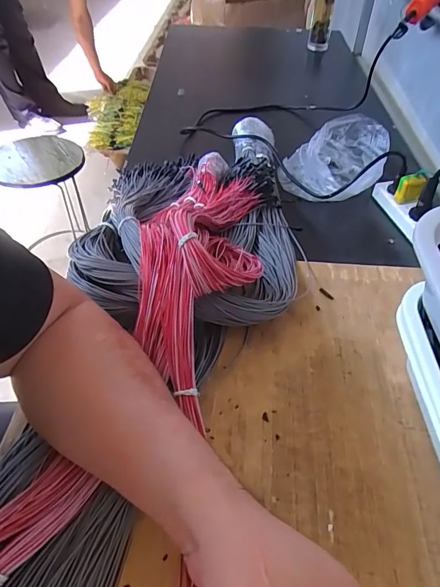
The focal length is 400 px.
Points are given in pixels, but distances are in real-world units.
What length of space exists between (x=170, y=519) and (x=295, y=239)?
41.4 cm

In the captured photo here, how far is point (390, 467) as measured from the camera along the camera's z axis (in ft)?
1.157

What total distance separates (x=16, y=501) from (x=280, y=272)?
349 mm

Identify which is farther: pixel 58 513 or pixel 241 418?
pixel 241 418

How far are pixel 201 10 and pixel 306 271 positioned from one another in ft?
5.504

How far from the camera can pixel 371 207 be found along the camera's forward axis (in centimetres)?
73.5

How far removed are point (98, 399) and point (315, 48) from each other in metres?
1.385

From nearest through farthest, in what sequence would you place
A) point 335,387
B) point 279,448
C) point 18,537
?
1. point 18,537
2. point 279,448
3. point 335,387

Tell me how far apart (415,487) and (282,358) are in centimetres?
16.6

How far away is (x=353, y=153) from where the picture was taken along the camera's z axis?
772 millimetres

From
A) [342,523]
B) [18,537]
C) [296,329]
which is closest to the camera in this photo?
[18,537]

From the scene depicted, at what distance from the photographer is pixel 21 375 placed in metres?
0.344

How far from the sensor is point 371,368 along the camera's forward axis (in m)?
0.421

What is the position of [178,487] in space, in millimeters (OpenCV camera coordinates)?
(-26, 121, 247)

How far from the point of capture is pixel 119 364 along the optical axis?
322 mm

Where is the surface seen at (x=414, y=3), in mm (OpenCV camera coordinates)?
(354, -528, 721)

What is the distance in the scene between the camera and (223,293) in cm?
39.5

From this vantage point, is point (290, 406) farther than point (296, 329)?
No

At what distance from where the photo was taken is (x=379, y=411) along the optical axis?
38.9 cm

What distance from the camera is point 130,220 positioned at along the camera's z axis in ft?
1.506

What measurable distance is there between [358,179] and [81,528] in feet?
1.996

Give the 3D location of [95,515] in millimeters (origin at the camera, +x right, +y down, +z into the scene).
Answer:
(-98, 175, 312)

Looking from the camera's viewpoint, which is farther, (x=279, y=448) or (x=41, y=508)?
(x=279, y=448)
